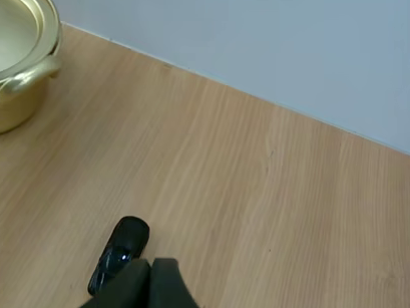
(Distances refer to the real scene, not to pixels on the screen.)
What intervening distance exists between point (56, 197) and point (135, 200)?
66 millimetres

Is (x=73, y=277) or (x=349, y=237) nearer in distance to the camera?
(x=73, y=277)

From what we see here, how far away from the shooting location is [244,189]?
1.214ft

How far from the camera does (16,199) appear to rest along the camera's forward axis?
314mm

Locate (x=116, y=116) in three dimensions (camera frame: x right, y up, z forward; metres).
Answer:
(-0.088, 0.037, 0.388)

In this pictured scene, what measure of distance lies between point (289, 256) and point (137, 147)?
172 millimetres

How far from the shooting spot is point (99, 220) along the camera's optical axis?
319 millimetres

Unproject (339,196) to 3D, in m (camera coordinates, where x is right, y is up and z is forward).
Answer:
(0.135, -0.043, 0.390)

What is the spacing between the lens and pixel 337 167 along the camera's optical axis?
0.412 metres

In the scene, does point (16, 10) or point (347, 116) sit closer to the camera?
point (16, 10)

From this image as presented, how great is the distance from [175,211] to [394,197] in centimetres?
23.3

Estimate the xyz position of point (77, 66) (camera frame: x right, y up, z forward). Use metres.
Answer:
(-0.137, 0.093, 0.417)

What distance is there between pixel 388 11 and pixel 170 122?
0.222 metres

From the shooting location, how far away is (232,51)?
41.9 centimetres

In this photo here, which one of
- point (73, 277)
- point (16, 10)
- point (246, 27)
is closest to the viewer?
point (73, 277)

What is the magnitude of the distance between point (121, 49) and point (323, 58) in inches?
8.73

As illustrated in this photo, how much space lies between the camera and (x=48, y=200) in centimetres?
31.9

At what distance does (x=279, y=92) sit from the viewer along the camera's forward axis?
0.441 metres

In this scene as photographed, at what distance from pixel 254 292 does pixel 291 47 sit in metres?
0.240

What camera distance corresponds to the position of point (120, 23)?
435 millimetres

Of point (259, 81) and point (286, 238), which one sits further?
point (259, 81)

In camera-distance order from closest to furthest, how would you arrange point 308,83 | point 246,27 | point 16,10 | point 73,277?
1. point 73,277
2. point 16,10
3. point 246,27
4. point 308,83

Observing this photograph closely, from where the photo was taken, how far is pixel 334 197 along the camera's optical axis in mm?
387
